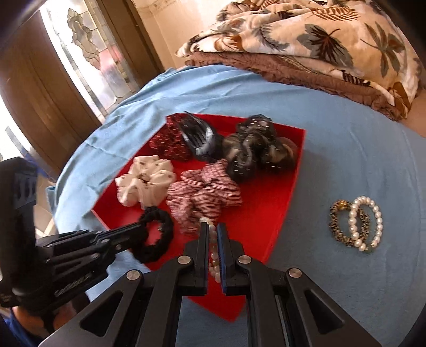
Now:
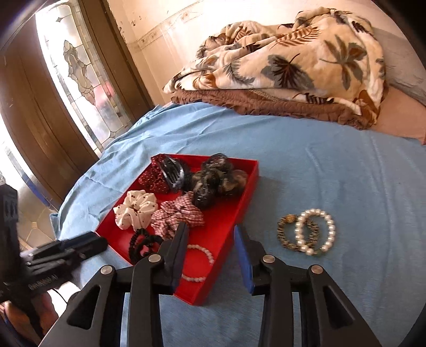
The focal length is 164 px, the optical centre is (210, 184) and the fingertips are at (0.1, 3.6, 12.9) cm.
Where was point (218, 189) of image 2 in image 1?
[262, 159]
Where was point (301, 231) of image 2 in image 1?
[355, 221]
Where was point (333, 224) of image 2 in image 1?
[380, 217]
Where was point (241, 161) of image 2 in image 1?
[285, 128]
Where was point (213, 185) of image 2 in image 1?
[255, 152]
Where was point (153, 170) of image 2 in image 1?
[168, 131]
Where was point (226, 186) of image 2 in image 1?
[275, 155]
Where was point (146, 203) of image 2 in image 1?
[159, 173]
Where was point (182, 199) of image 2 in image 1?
[213, 169]
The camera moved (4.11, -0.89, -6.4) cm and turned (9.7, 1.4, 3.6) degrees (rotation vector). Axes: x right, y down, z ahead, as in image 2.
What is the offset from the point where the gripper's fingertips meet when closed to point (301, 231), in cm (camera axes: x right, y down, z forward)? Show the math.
Match in image 1: (355, 221)
Lens distortion: too large to triangulate
Depth by eye ≈ 18.3 cm
Right of the camera ≈ 11.9 cm
Down from the camera ≈ 6.1 cm
From the fingertips = (right, down, depth) − fingertips = (11.9, 6.1, 18.3) − (0.1, 3.6, 12.9) = (11.8, 2.5, 5.4) cm
Between the fingers? no
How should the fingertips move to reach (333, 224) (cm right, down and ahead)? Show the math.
Match in image 1: (380, 217)
Lens distortion: too large to triangulate
Depth by eye ≈ 17.8 cm
Right of the camera ≈ 17.4 cm
Down from the camera ≈ 5.7 cm
From the fingertips = (right, down, depth) − fingertips = (17.4, 5.7, 17.8) − (0.1, 3.6, 12.9) = (17.3, 2.1, 4.9) cm
Between the fingers? no
